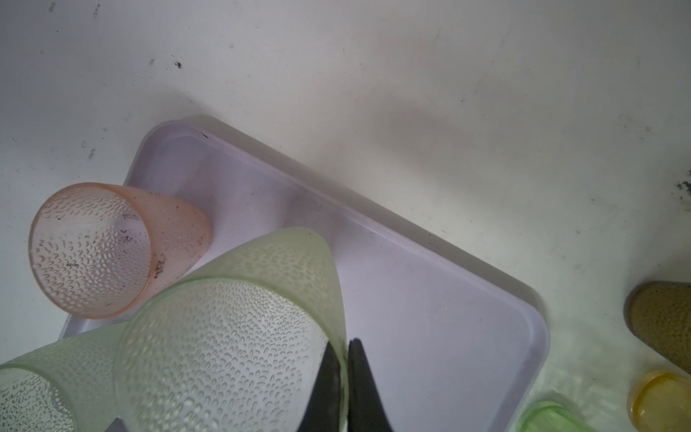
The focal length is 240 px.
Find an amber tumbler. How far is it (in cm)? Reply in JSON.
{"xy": [116, 240], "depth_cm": 18.3}
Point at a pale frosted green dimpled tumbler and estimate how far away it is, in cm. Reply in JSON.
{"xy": [56, 383], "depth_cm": 14.3}
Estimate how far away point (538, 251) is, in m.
0.211
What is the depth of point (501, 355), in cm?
21.4
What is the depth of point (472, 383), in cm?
21.6
